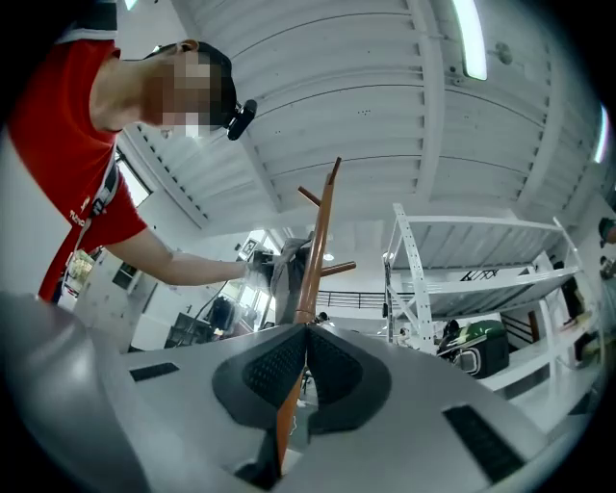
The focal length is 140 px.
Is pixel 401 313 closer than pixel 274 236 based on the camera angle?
Yes

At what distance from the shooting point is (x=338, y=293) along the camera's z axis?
5.757 metres

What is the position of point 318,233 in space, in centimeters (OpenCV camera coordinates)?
(2.1, -2.9, 31.5)

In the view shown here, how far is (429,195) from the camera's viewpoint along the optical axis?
4.312 feet

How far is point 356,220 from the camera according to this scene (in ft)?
5.705

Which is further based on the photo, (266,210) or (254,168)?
(266,210)

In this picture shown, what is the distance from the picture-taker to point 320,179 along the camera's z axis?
1.691m

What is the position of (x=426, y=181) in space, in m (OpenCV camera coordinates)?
(1.268, -0.699, 1.229)

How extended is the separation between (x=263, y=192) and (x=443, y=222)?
5.987 feet

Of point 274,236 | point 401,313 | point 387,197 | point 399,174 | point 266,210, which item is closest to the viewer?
point 401,313

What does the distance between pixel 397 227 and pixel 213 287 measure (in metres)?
3.694

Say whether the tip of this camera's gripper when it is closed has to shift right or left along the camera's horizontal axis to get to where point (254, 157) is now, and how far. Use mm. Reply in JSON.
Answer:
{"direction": "left", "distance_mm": 620}

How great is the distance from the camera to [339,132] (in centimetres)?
122.0

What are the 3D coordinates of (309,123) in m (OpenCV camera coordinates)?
(0.010, -1.228, 1.200)

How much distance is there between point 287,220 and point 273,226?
30.4cm

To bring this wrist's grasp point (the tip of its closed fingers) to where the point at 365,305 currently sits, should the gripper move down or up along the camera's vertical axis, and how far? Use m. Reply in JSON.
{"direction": "down", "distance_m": 2.253}

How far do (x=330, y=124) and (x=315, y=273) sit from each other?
1.565 m

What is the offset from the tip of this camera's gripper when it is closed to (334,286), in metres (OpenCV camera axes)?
(1.094, 1.610, 5.800)

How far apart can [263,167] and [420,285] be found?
1911mm

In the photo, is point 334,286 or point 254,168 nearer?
point 254,168

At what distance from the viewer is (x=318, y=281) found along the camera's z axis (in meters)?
0.248

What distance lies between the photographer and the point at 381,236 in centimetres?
386.8

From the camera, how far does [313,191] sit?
1.833 metres

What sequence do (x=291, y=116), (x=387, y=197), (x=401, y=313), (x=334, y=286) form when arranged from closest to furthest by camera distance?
(x=401, y=313) < (x=291, y=116) < (x=387, y=197) < (x=334, y=286)

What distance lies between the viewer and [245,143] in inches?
52.88

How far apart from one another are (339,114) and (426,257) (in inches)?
57.95

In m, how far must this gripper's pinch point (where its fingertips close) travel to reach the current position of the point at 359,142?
1.690
